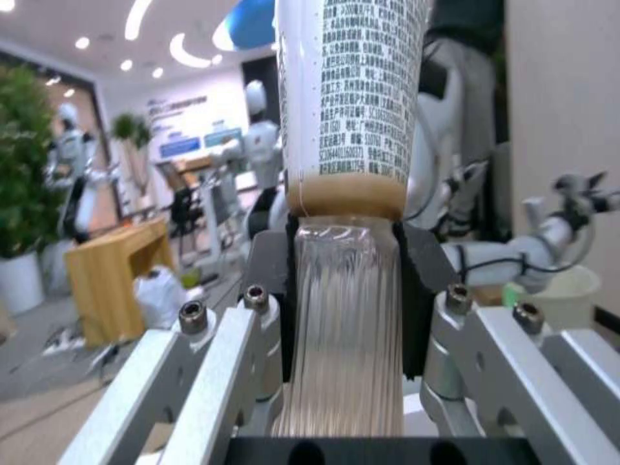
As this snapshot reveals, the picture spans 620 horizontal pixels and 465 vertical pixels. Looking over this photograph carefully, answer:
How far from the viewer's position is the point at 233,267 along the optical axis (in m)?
2.737

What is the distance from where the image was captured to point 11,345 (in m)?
2.210

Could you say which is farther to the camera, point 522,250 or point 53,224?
point 53,224

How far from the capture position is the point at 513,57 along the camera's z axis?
56.02 inches

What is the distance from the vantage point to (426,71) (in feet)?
2.261

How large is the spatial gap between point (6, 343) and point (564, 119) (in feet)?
11.407

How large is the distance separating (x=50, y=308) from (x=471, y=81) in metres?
3.501

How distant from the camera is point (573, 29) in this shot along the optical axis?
1.111m

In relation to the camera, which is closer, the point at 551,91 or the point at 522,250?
the point at 522,250

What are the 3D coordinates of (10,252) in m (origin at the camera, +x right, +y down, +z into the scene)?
(-2.592, 0.115, 2.702)

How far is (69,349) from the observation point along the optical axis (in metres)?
1.925

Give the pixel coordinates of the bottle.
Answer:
(348, 129)

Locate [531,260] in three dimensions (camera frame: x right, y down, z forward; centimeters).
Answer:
(46.9, 4.1, 65.6)

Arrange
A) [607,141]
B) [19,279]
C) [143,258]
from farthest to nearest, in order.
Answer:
[19,279]
[143,258]
[607,141]

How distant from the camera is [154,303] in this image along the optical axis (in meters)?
1.909

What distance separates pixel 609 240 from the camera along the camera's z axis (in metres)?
1.079

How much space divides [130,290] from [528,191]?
2188mm

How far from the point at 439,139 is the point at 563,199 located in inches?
11.88
